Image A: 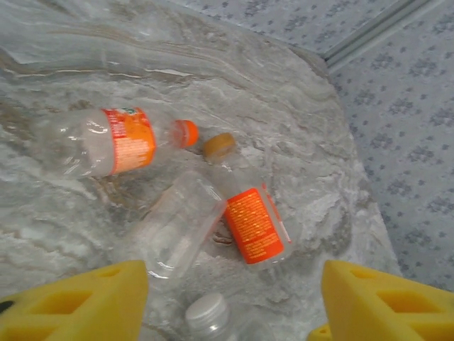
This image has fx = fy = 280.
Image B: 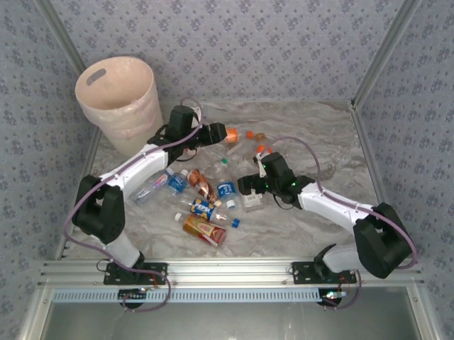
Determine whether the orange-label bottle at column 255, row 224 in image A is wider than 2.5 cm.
yes

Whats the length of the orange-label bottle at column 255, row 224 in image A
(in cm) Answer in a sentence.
The longest visible dimension of the orange-label bottle at column 255, row 224 in image A is 7.7 cm.

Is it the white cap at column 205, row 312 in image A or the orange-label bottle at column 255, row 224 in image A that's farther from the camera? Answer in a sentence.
Out of the white cap at column 205, row 312 in image A and the orange-label bottle at column 255, row 224 in image A, the one further from the camera is the orange-label bottle.

